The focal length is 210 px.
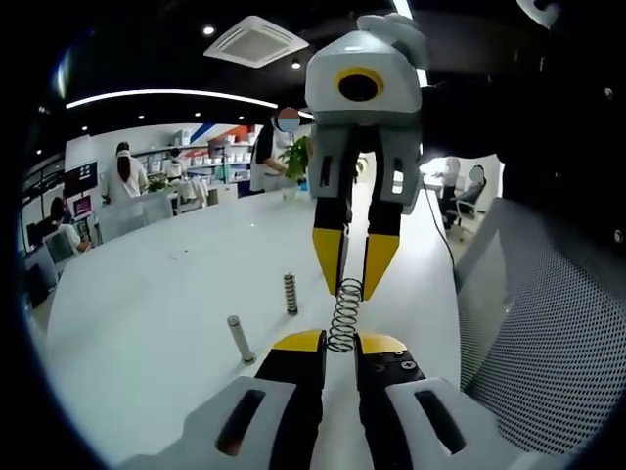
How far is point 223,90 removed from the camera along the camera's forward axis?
2.623 metres

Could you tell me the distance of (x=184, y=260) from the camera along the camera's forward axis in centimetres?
39.1

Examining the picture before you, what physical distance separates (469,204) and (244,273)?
10.795 feet

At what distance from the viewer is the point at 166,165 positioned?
2498mm

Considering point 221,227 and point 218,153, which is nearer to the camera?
point 221,227

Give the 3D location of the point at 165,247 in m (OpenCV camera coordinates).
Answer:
(-0.482, 0.018, 0.463)

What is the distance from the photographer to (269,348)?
0.195 metres

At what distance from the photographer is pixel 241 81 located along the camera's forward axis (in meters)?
2.539

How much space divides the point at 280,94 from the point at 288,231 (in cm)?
408.9

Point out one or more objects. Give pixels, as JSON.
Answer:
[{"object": "spring", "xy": [343, 314]}]

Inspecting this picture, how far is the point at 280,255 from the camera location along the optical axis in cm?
43.1

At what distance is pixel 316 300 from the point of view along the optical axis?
28.4 centimetres

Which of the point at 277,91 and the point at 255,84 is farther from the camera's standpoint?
the point at 277,91

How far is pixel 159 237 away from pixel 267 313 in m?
0.612

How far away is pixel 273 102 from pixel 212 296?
452.8 centimetres

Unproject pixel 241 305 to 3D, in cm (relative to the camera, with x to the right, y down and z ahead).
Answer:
(-12.6, 9.2, 26.2)

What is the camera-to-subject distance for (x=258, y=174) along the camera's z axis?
144.0cm

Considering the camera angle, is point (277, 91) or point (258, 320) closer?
point (258, 320)
